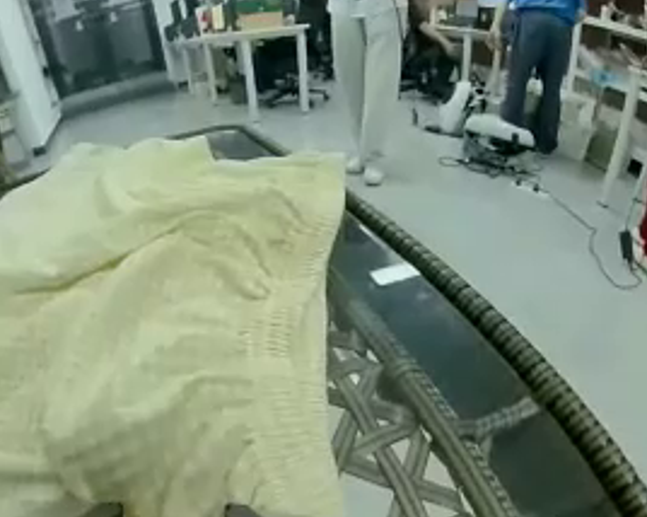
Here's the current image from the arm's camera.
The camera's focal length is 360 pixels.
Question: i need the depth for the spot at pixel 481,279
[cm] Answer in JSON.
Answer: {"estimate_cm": 143.2}

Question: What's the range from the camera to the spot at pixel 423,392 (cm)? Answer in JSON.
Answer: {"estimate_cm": 15.2}

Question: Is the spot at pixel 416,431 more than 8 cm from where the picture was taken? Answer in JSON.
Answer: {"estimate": true}

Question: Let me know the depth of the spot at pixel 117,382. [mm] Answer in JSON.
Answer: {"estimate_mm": 110}

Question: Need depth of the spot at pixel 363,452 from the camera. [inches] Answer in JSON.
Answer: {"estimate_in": 5.1}

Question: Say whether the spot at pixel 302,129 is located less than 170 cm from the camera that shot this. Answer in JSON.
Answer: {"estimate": false}

